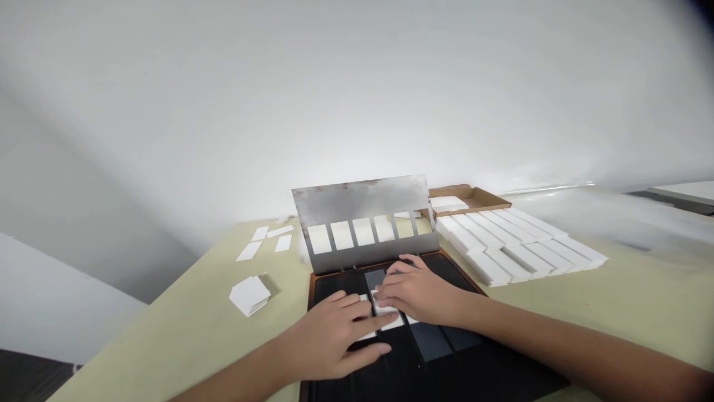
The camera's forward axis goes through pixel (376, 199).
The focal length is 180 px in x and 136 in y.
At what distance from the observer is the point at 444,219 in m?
0.496

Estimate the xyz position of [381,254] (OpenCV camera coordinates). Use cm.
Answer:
(1.2, 16.0, 38.9)

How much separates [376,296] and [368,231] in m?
0.154

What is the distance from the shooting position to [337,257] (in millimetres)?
369

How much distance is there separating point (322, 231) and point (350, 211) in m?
0.076

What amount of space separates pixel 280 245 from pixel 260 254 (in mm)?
53

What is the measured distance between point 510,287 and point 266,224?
686 mm

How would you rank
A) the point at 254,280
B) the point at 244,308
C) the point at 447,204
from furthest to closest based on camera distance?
the point at 447,204, the point at 254,280, the point at 244,308

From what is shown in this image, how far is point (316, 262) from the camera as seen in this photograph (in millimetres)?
364

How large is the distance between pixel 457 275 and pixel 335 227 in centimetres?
27.9

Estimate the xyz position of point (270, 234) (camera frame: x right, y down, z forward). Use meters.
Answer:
(-0.331, 0.142, 0.550)

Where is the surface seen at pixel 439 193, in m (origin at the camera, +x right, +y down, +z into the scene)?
(0.228, -0.032, 0.639)

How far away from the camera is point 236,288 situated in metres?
0.360

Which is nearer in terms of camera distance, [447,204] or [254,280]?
[254,280]

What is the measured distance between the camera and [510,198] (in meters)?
0.708

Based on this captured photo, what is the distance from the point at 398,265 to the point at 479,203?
48.0cm

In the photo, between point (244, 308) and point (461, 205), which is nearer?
point (244, 308)

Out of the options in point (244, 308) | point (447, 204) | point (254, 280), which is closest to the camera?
point (244, 308)

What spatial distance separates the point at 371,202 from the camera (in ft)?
1.240

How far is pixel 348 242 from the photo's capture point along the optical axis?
1.224 ft

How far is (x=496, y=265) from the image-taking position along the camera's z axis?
0.359 meters

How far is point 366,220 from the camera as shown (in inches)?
14.95

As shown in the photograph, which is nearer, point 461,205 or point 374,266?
point 374,266
